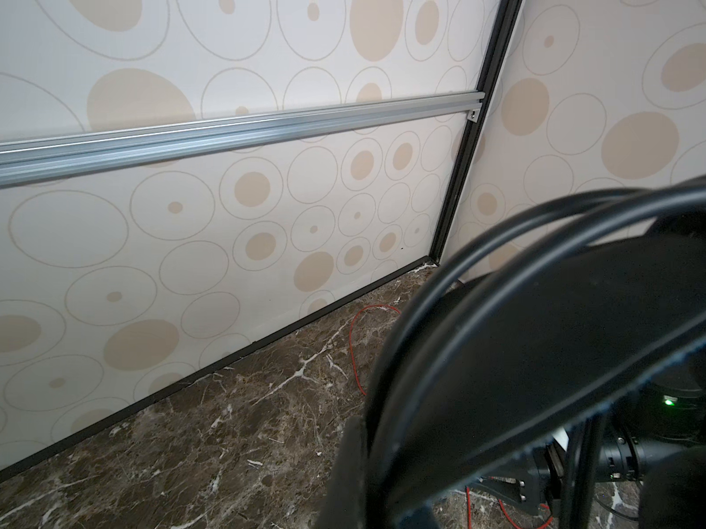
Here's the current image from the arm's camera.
distance from camera to the spot at (161, 98) ... 14.4 inches.
estimated depth of the spot at (105, 462) ... 19.4 inches.
the spot at (365, 63) depth ... 19.1 inches.
depth to the spot at (246, 466) ... 3.2 inches.
nearest to cam (the spot at (101, 145)|the spot at (82, 294)) ... The spot at (101, 145).
